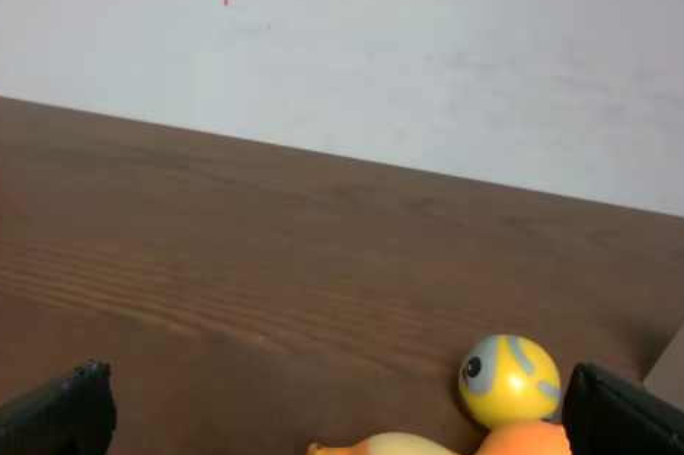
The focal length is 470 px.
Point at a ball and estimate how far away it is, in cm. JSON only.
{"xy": [508, 374], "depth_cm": 26.4}
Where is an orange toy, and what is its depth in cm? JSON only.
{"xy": [524, 454], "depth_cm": 21.3}
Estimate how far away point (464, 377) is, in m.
0.285
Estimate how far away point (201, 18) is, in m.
0.559
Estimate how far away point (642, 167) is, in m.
0.576
